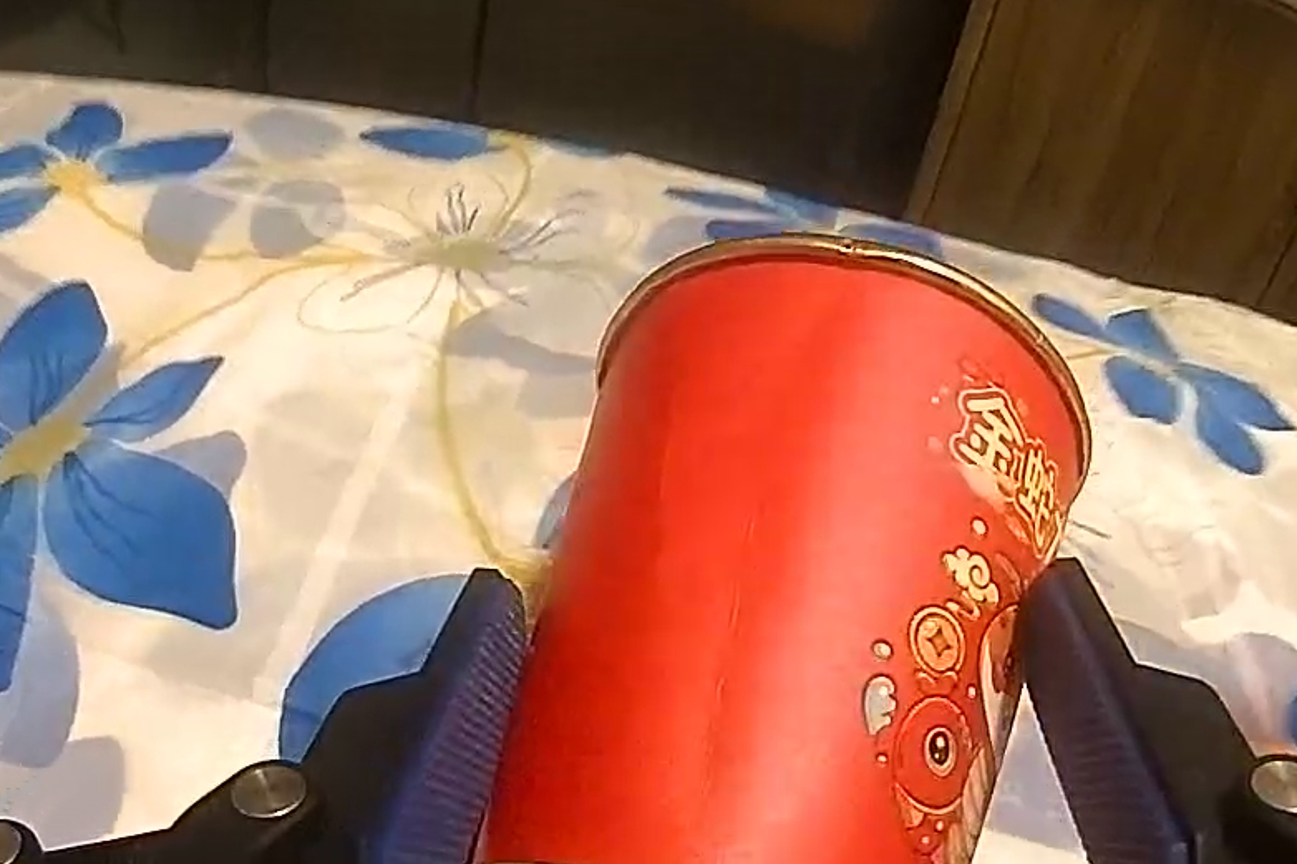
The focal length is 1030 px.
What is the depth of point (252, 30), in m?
1.017
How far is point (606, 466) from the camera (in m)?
0.122
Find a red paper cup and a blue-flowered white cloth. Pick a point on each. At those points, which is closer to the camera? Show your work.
Red paper cup: at (831, 471), depth ≈ 11.1 cm
Blue-flowered white cloth: at (30, 441), depth ≈ 17.0 cm
Compare the depths: 11.1 < 17.0
Closer: red paper cup
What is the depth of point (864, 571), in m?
0.104
